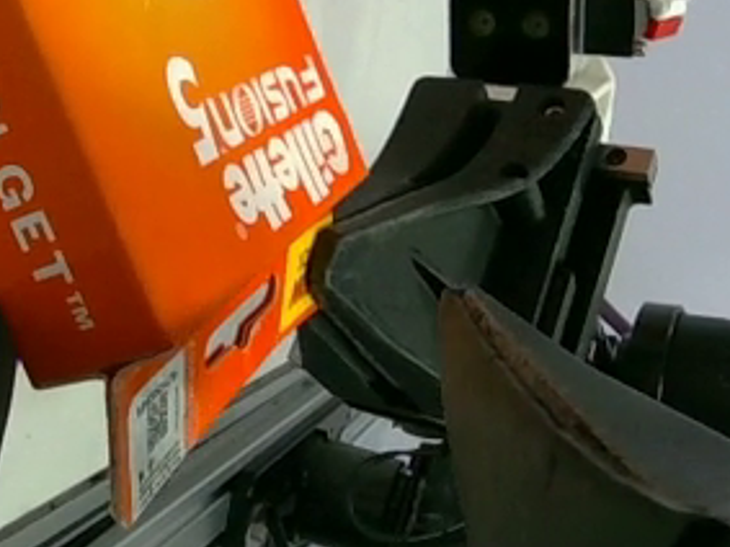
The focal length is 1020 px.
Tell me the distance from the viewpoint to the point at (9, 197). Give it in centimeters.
13.1 centimetres.
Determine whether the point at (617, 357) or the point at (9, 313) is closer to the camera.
The point at (9, 313).
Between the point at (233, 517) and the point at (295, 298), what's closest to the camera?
The point at (295, 298).
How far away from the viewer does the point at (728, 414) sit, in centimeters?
32.7 centimetres.
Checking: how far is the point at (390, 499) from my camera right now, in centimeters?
58.4 centimetres.
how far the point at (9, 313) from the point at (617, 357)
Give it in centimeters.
25.1 centimetres.
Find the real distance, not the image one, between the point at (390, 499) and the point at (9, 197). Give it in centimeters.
47.6 centimetres.
